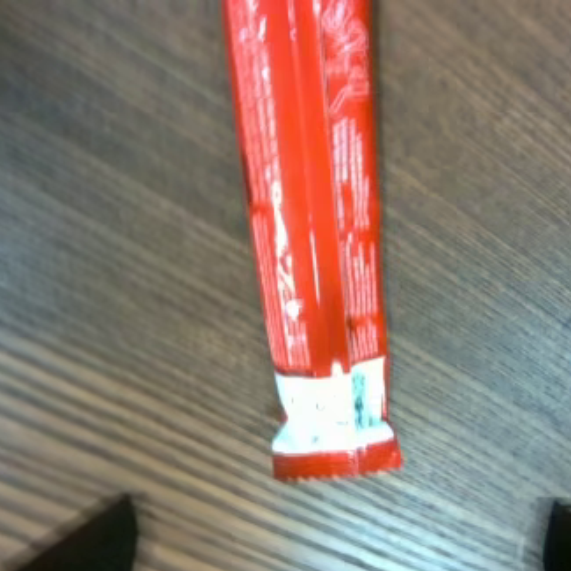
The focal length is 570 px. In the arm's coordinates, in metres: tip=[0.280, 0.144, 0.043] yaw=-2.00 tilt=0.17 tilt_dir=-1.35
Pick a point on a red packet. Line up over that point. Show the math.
Red packet: at (299, 41)
Spot straight below the gripper: (315, 408)
Offset right in the image ≈ -0.002 m
Offset up in the image ≈ 0.078 m
Image right, in the arm's axes = (cos(yaw), sin(yaw)) = (cos(-2.00), sin(-2.00)) = (-0.416, -0.909)
Image up, in the arm's axes = (-sin(yaw), cos(yaw)) = (0.909, -0.416)
Move = offset right × image right + offset up × image up = -0.002 × (-0.416, -0.909) + 0.078 × (0.909, -0.416) = (0.072, -0.031) m
Target = tip + move = (0.280, 0.144) + (0.072, -0.031) = (0.352, 0.113) m
Length of the move = √(0.072² + (-0.031)²) = 0.078 m
Already lined up (within 0.02 m)? 0.078 ≥ 0.02, so no
